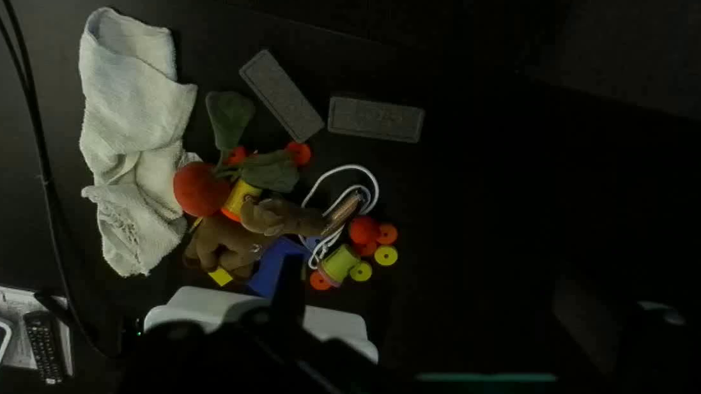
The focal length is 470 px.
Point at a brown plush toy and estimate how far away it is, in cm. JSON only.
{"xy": [273, 218], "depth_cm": 63.0}
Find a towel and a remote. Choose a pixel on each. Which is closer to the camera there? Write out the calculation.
Towel: pixel (137, 101), depth ≈ 63.0 cm
Remote: pixel (41, 329), depth ≈ 84.2 cm
Compare the depths: 63.0 < 84.2
Closer: towel
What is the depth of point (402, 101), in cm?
62.7
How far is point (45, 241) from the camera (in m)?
0.775
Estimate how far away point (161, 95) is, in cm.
62.8
